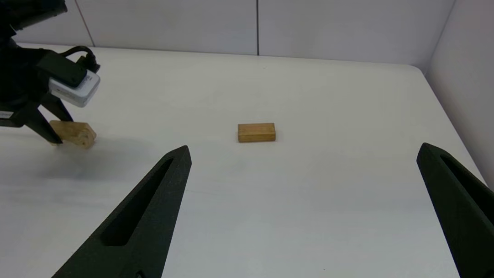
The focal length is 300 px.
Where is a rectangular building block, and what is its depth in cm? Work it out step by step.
Location: (256, 132)
Endpoints: (237, 133), (275, 131)
Apparent size = sqrt((275 - 237)**2 + (133 - 131)**2) = 38 px
True size ~ 5.8 cm
Distance = focal length * true size / apparent size = 300 * 5.8 / 38 = 45.8 cm
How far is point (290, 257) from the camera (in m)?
0.32
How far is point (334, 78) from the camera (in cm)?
59.9
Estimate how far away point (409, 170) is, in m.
0.41
